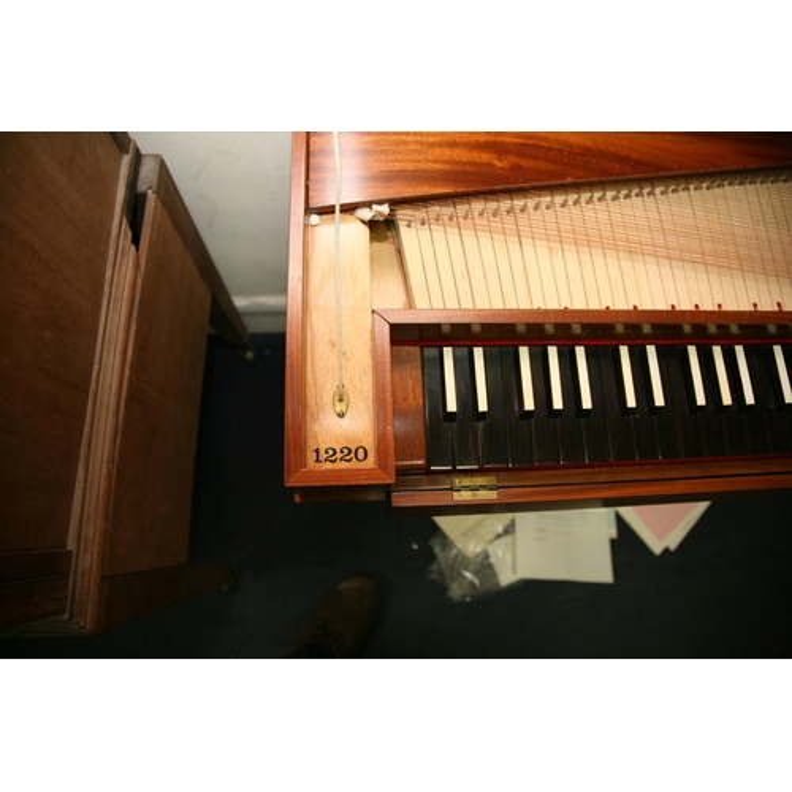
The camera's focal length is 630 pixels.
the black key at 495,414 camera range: 58.5cm.
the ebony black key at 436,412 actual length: 11.2cm.
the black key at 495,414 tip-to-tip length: 10.9cm.
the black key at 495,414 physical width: 2.3cm.
